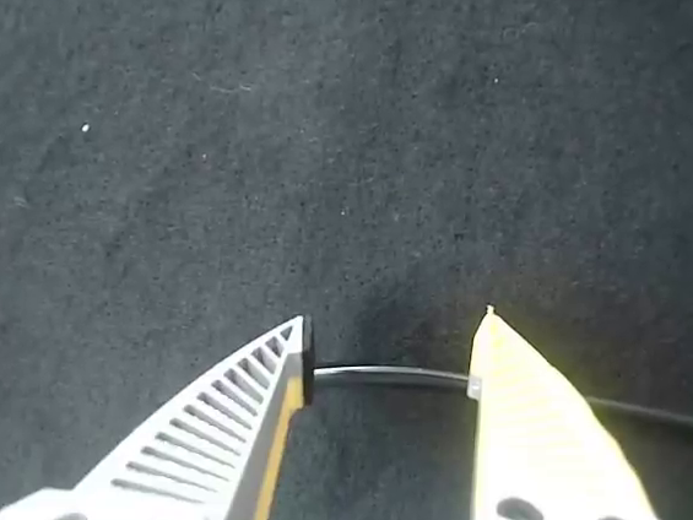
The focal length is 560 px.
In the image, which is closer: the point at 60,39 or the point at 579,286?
the point at 579,286

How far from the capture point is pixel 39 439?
160 mm

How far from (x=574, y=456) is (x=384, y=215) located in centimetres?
7.3

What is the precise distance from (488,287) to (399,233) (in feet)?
0.08

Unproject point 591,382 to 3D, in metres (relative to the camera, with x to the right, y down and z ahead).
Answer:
(0.056, 0.028, 0.129)

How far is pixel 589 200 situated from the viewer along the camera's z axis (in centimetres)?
13.1

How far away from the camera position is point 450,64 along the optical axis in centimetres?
13.8

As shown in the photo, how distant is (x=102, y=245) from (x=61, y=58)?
57 mm

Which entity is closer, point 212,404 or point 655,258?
point 212,404

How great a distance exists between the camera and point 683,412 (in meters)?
0.12

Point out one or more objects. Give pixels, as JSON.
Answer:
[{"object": "thin black cable", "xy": [388, 378]}]

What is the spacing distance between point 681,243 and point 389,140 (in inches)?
2.78

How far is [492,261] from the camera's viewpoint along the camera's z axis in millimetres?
135

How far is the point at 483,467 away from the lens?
0.280ft

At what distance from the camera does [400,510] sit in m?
0.14

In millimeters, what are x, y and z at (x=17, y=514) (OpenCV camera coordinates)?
(-42, 32, 71)

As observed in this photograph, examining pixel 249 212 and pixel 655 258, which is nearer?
pixel 655 258

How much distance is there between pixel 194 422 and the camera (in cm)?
9.2
